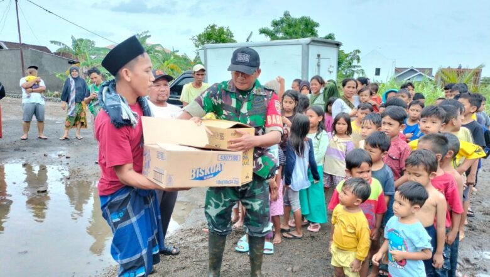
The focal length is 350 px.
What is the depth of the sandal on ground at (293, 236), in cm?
402.3
